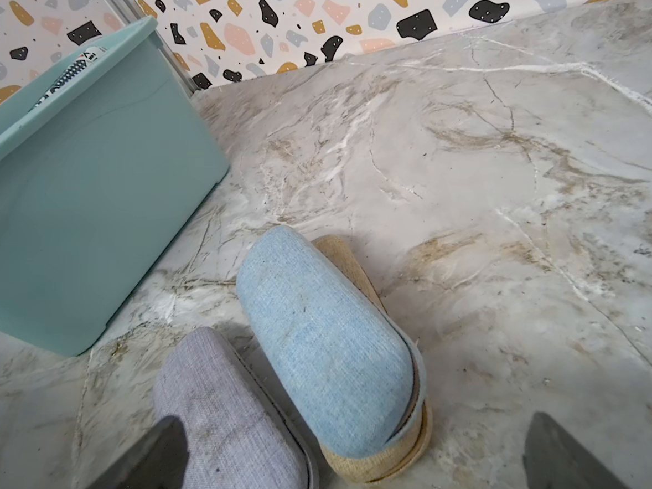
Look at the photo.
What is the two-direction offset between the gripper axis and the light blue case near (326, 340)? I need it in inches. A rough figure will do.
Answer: 1 in to the left / 2 in down.
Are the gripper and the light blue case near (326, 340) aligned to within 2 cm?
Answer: no
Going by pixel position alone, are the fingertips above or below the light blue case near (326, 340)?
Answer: Below.
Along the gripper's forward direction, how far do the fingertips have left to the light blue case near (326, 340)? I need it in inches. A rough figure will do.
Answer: Approx. 3 in.
